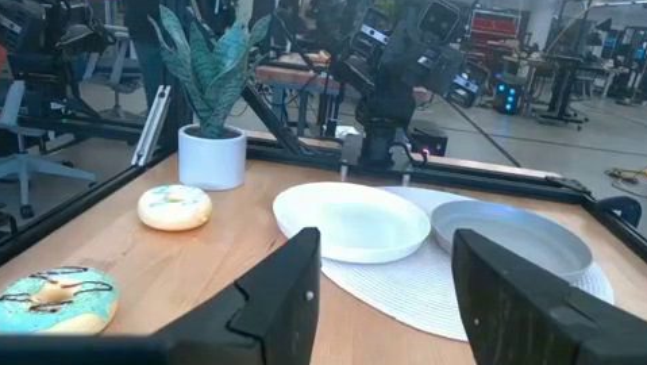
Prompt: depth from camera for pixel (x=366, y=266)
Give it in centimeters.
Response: around 47 centimeters

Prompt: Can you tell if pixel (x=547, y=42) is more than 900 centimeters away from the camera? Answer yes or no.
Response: no

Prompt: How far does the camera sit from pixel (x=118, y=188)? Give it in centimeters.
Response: around 60 centimeters

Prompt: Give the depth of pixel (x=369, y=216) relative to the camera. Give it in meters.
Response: around 0.58 meters

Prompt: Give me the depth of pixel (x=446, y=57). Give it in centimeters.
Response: around 54 centimeters

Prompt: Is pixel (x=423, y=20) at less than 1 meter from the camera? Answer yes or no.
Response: yes

